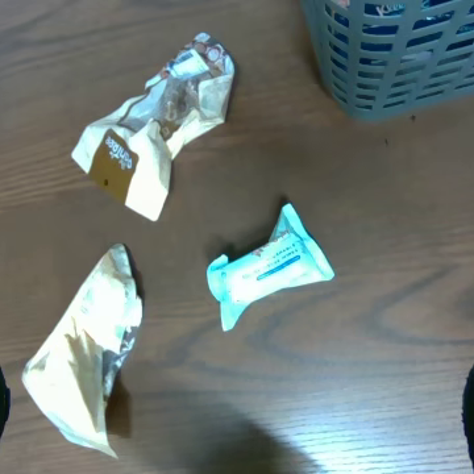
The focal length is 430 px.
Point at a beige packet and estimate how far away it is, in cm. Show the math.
Pixel: (71, 369)
Opposite edges: (65, 437), (97, 263)
Size in the image = sqrt((97 - 65)^2 + (437 - 263)^2) = 177 px
Real size ≈ 17.9 cm
Distance from the camera = focal length * real size / size in the image = 430 * 17.9 / 177 = 43.5 cm
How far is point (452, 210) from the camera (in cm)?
43.1
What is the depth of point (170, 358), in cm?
46.3
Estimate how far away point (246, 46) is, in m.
0.52
